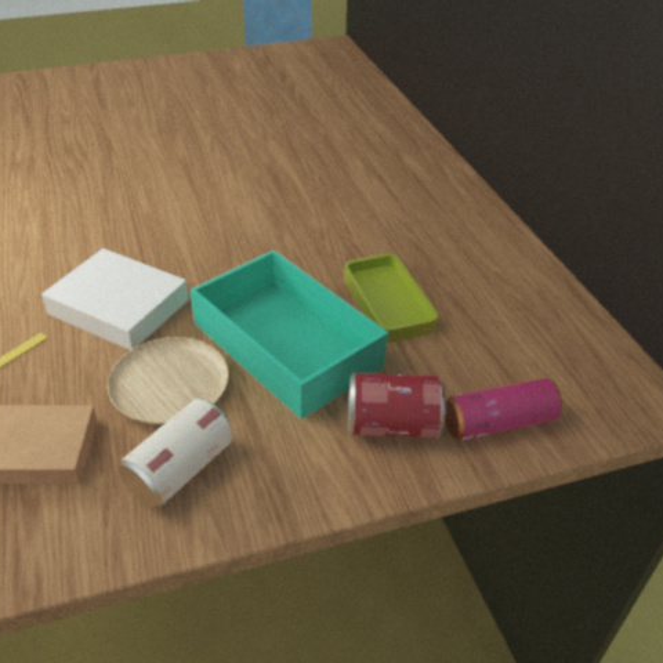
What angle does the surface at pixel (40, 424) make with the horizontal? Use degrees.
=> 0
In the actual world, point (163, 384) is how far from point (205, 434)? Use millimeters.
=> 157
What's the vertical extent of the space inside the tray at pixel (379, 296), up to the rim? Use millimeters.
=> 19
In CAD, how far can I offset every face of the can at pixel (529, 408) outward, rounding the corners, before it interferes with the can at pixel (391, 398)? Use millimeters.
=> 6
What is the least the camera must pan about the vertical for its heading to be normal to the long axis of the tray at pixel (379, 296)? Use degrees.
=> 71
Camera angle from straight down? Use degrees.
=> 48
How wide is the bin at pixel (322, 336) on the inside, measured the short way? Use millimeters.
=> 136
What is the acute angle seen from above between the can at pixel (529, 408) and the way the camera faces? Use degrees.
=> 73
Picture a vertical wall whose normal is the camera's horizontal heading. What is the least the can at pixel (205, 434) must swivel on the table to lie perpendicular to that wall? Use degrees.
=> 35
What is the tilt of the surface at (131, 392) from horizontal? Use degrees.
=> 0
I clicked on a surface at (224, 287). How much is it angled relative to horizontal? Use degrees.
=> 90
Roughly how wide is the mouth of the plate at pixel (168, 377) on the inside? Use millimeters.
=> 152
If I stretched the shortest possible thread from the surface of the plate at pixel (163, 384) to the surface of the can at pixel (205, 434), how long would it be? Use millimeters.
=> 9
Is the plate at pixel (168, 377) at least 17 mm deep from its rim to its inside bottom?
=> No.
